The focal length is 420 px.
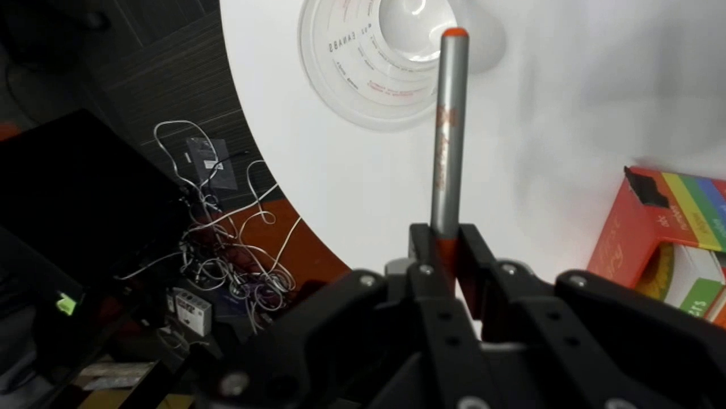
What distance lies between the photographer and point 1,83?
175.4 centimetres

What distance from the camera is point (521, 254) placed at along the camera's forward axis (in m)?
0.389

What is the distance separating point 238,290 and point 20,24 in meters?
1.346

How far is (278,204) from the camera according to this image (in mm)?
1549

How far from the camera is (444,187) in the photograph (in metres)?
0.161

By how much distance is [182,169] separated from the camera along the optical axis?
166.2 cm

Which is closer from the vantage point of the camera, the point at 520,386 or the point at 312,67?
the point at 520,386

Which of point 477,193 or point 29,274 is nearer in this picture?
point 477,193

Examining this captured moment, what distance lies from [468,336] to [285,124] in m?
0.344

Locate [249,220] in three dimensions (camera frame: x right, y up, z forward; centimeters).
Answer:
(-46.7, -5.9, 167.2)

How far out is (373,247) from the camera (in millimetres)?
455

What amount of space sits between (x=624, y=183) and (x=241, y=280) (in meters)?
1.847

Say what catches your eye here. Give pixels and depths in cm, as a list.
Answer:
- pen (450, 136): 15.6 cm
- cup (352, 73): 27.7 cm

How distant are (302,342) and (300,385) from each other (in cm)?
1.1

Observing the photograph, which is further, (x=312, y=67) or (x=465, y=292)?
(x=312, y=67)

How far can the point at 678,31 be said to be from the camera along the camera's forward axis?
0.864 ft

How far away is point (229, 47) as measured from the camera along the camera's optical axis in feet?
1.233

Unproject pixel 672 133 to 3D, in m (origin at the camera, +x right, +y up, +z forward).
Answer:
(0.214, 0.050, 0.292)
